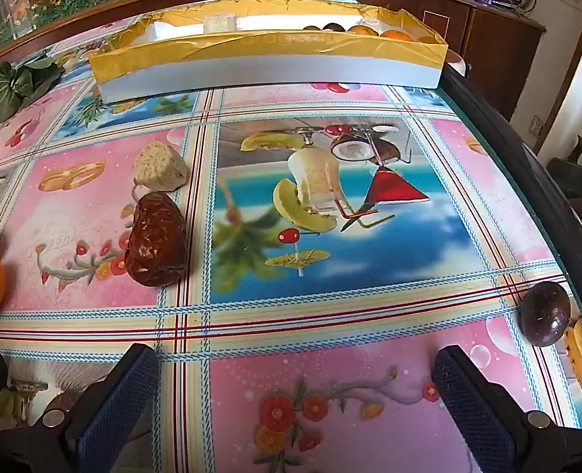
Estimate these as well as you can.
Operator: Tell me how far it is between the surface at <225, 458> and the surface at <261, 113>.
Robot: 19.9 centimeters
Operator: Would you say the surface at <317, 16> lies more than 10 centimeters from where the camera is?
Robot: Yes
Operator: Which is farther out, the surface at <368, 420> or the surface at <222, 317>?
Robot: The surface at <222, 317>
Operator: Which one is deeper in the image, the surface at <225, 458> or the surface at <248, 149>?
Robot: The surface at <248, 149>
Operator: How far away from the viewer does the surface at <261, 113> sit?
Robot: 21.3 centimeters
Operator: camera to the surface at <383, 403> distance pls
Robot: 10.1 centimeters
